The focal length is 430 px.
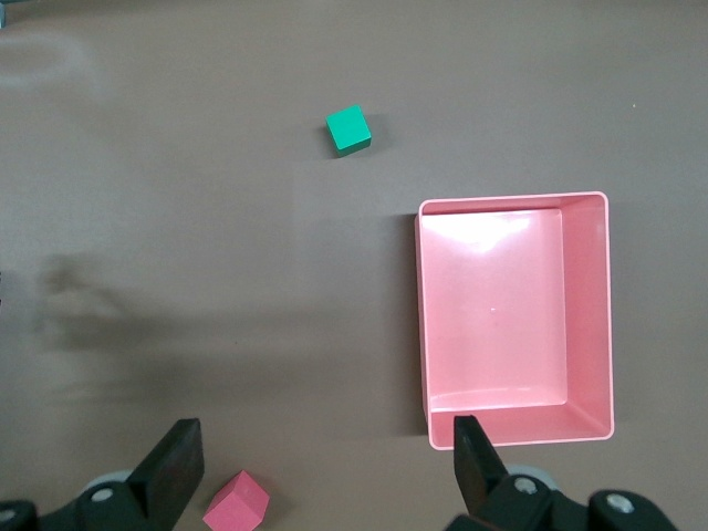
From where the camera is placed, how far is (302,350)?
645 millimetres

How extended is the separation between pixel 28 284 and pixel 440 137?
654 millimetres

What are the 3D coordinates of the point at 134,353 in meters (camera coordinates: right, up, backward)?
(-0.336, -0.130, -0.642)

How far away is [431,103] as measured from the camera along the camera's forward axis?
62.9 cm

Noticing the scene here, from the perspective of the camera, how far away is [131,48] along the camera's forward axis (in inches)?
24.49

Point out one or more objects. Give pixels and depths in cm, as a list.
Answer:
- pink bin (514, 201): 57.4 cm
- green cube (349, 129): 58.6 cm

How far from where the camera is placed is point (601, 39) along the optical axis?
0.626 meters

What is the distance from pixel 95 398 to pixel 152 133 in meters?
0.409

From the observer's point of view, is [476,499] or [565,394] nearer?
[476,499]

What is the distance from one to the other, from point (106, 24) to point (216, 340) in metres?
0.490

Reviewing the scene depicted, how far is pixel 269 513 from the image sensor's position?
656 millimetres

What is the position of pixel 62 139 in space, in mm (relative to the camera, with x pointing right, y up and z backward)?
(-435, 188, -627)

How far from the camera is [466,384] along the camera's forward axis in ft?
2.132

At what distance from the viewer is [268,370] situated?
64.6 cm

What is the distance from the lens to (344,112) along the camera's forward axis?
0.585 m

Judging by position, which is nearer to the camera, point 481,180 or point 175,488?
point 175,488

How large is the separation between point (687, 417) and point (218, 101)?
0.858 metres
